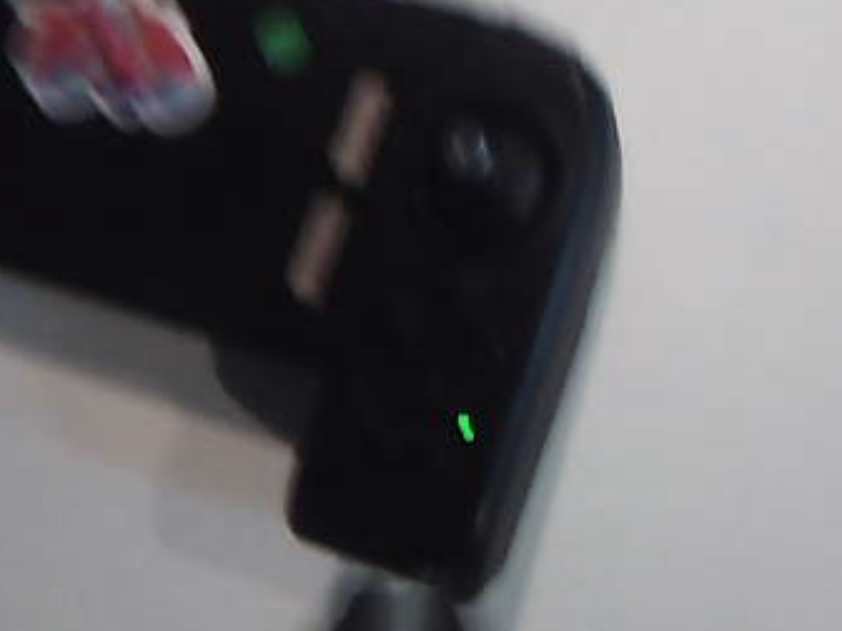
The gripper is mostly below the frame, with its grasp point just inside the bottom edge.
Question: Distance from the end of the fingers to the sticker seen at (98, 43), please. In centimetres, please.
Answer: 16.6

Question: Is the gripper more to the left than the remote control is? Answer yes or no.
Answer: no

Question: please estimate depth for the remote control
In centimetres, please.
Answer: 21.2

